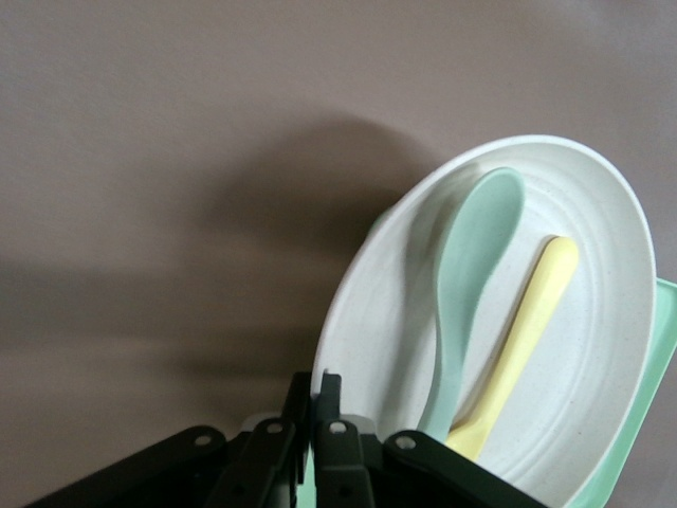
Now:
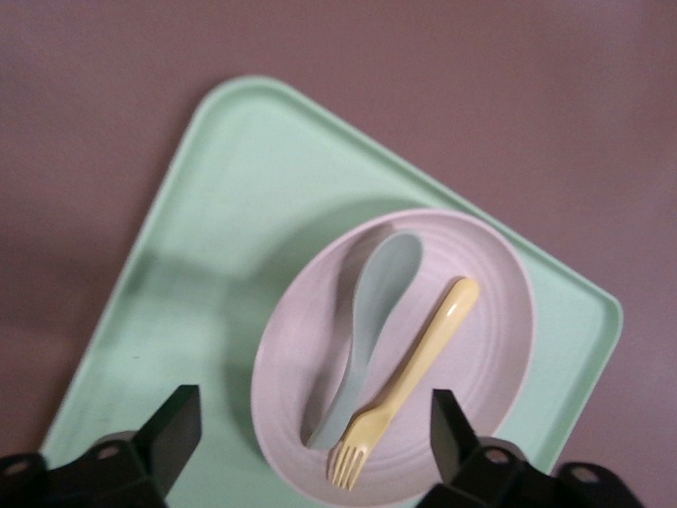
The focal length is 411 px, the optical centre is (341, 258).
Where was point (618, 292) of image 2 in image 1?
out of view
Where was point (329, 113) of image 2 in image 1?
hidden
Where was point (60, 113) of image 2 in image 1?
[267, 265]
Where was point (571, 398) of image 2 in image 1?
[648, 374]
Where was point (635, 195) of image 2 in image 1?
out of view
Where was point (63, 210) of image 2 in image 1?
[275, 335]
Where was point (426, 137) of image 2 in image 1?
hidden
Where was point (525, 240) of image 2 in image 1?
hidden
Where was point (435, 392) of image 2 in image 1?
on the gripper
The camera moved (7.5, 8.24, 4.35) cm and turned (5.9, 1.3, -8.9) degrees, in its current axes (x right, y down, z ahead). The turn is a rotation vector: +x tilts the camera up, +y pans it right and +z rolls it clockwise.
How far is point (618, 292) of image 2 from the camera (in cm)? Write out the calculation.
Match in image 1: out of view, so can't triangulate
Depth ~ 35.7 cm
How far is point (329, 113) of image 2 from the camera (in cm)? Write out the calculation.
Match in image 1: hidden, so can't triangulate
Depth ~ 21.3 cm
